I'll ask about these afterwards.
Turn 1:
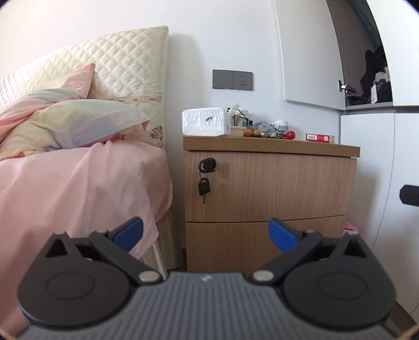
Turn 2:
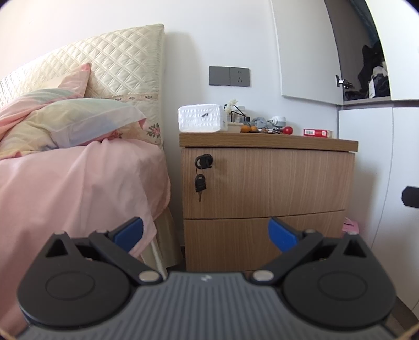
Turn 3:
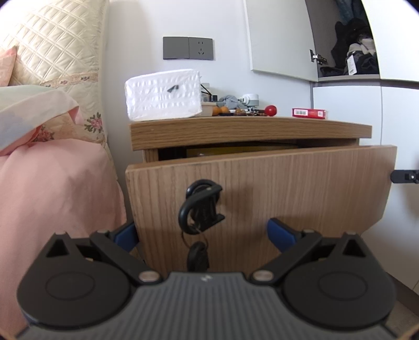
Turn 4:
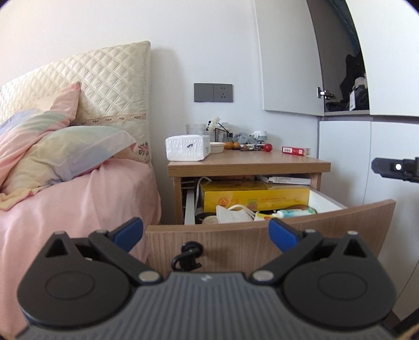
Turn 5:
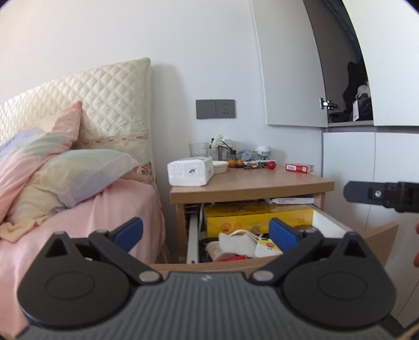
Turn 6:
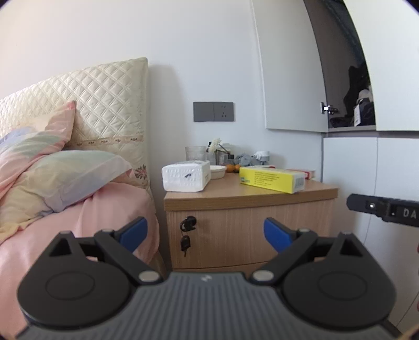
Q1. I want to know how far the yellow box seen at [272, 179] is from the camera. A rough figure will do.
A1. around 40 cm

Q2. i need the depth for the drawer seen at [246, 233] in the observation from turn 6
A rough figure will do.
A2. around 38 cm

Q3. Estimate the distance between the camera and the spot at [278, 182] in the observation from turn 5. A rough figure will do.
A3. around 43 cm

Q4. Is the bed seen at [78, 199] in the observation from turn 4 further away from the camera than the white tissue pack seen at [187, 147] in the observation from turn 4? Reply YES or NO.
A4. NO

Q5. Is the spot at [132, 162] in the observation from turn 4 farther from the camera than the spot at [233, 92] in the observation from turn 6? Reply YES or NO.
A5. NO

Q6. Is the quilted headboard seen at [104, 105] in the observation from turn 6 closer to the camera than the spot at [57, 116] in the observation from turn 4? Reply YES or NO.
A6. NO

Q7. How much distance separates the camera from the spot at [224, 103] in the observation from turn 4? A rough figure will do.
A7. around 80 cm

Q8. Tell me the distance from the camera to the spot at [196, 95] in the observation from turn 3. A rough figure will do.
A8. around 20 cm

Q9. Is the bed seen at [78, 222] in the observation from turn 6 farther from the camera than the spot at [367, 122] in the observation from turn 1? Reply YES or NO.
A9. NO

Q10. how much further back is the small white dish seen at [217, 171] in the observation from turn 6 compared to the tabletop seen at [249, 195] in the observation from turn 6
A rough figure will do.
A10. around 19 cm

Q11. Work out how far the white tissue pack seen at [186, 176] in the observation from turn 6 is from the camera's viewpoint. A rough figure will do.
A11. around 40 cm

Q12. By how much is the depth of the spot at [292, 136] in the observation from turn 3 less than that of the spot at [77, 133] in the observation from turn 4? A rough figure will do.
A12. 16 cm

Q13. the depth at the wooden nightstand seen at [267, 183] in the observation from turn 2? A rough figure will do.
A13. around 36 cm

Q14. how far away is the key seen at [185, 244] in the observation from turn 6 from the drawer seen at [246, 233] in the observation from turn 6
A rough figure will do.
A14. around 13 cm

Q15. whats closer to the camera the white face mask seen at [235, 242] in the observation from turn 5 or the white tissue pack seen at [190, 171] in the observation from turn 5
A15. the white face mask

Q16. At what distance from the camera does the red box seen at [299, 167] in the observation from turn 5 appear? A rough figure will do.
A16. around 55 cm

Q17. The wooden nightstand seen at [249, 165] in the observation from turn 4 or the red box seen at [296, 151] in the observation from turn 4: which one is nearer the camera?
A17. the wooden nightstand

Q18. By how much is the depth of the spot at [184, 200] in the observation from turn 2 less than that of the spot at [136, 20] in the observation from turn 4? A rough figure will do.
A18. 29 cm

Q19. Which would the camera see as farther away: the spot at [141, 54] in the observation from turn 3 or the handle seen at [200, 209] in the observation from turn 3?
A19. the spot at [141, 54] in the observation from turn 3

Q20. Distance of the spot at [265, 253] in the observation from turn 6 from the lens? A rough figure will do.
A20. around 39 cm

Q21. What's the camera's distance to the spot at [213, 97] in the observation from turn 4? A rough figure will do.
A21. around 79 cm

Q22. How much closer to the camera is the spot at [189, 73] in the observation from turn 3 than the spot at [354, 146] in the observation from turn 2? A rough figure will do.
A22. 14 cm

